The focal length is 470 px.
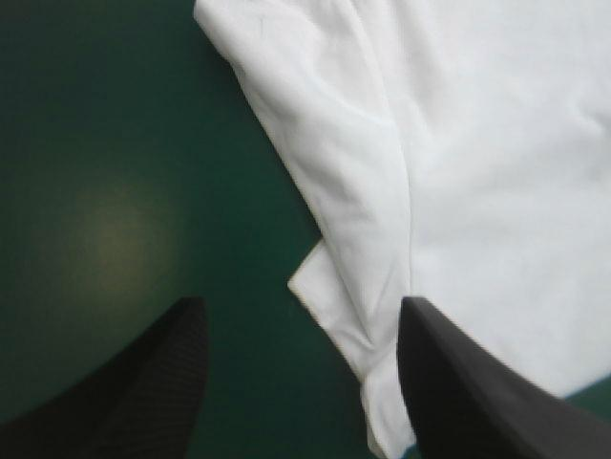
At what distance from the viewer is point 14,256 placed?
241 mm

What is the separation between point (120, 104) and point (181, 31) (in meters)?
0.049

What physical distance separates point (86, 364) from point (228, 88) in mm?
158

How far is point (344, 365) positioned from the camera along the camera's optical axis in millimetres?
245

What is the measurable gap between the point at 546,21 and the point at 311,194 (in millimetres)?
148

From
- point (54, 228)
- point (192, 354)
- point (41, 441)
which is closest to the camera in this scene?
point (41, 441)

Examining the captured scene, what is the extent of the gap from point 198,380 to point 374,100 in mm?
174

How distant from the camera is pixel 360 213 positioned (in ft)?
0.763

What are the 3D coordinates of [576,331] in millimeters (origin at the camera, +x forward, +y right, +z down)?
(248, 142, 65)

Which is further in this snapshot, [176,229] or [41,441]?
[176,229]

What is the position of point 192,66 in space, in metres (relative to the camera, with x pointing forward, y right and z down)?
(0.242, -0.056, -0.071)

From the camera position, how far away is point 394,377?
0.791 ft

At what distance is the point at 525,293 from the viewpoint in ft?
0.808

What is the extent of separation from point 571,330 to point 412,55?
164mm

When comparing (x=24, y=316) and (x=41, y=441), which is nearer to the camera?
(x=41, y=441)

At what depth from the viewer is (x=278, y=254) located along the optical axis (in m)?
0.242

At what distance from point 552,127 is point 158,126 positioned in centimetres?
20.0

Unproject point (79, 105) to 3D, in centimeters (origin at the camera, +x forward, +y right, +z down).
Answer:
(24.2, -11.2, -5.1)

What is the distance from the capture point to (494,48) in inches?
9.55

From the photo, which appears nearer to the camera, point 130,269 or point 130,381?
point 130,381

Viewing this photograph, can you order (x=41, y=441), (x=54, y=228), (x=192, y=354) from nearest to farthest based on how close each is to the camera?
(x=41, y=441) → (x=192, y=354) → (x=54, y=228)

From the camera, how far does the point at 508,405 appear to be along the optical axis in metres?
0.072

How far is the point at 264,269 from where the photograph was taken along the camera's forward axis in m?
0.242
